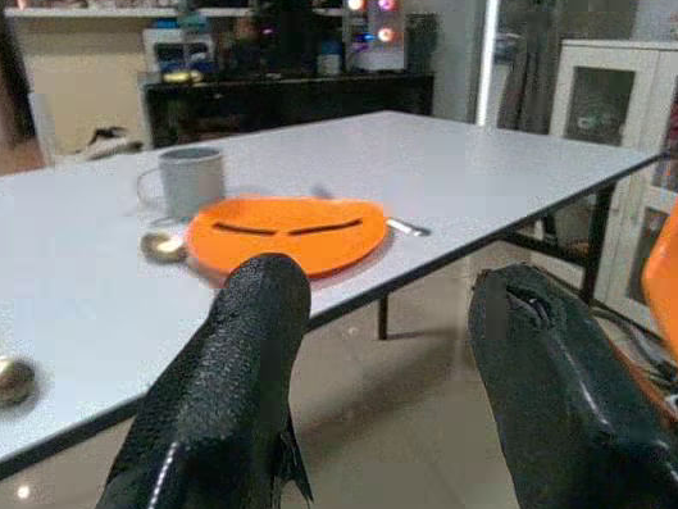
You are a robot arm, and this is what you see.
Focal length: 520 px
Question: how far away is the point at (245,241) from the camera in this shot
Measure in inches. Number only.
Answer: 21

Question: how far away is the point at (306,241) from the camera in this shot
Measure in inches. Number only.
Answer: 21

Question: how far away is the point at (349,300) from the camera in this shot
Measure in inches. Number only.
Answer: 18

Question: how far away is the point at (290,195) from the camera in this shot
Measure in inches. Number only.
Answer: 28

